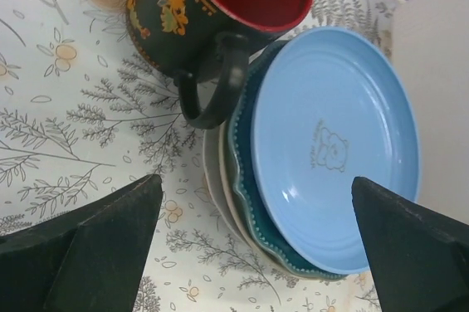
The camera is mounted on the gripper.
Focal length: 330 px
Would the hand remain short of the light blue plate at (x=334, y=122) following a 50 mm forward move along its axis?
yep
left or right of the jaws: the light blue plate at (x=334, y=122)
right
